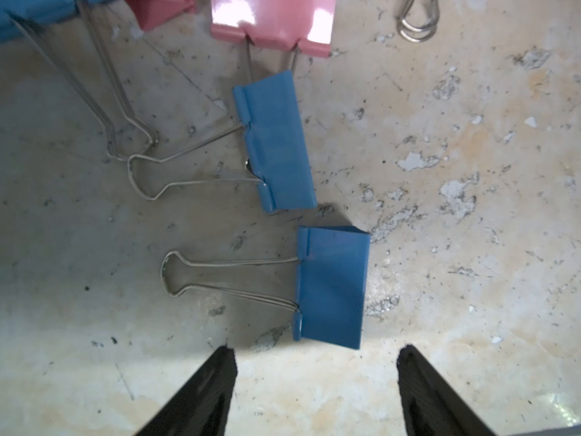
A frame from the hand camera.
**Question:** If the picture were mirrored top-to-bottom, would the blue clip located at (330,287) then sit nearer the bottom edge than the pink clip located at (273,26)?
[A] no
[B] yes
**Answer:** A

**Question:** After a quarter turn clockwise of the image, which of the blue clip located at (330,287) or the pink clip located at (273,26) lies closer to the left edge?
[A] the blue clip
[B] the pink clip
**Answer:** A

